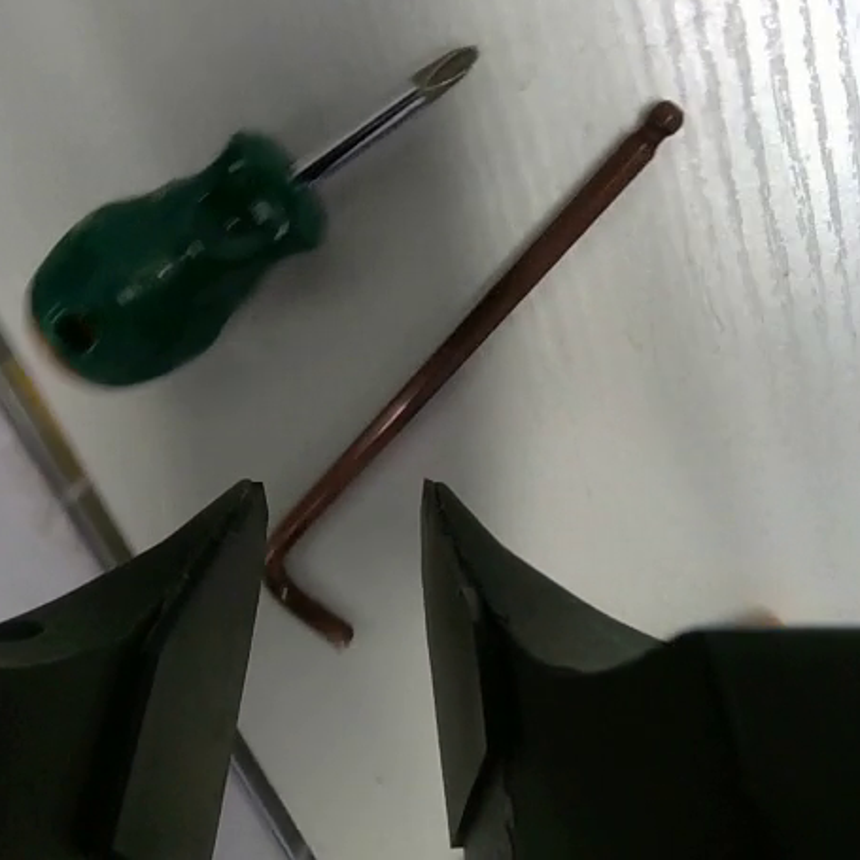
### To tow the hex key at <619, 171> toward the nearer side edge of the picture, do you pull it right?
yes

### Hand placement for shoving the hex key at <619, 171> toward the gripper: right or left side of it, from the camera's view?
right

